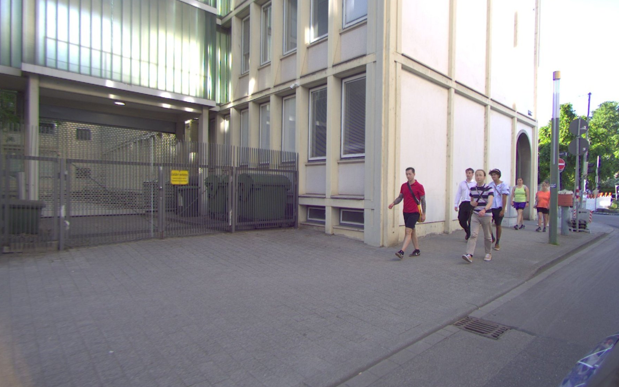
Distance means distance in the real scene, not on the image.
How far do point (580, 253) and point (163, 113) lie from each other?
14.6 metres

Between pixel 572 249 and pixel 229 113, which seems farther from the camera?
pixel 229 113

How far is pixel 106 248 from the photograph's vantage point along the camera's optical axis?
20.6ft

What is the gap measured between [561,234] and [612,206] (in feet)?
62.7

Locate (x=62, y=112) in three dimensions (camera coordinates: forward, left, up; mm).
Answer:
(12151, 8657, 2731)

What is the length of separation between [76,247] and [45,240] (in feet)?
1.54

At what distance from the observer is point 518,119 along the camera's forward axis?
1359 centimetres

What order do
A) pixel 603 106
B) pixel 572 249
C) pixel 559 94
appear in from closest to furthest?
pixel 572 249 < pixel 559 94 < pixel 603 106

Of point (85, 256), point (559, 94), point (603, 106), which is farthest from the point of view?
point (603, 106)

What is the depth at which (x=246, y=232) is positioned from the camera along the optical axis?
8.63 meters

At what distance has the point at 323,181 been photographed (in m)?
9.58

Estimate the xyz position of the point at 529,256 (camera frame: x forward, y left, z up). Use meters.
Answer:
(7.38, -4.70, -1.29)

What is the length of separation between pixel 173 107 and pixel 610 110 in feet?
281

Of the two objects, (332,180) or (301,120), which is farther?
(301,120)

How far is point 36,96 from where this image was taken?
11.5 meters

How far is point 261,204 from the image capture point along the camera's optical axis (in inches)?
359

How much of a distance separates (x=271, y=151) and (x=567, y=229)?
373 inches

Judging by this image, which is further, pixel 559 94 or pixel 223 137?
pixel 223 137

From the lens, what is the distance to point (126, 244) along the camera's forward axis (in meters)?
6.62

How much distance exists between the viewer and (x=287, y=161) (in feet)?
31.6

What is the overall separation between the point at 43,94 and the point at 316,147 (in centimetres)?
927

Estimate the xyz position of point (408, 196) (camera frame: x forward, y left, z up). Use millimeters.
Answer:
(7084, -2022, -50)

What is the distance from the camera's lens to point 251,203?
29.2 feet
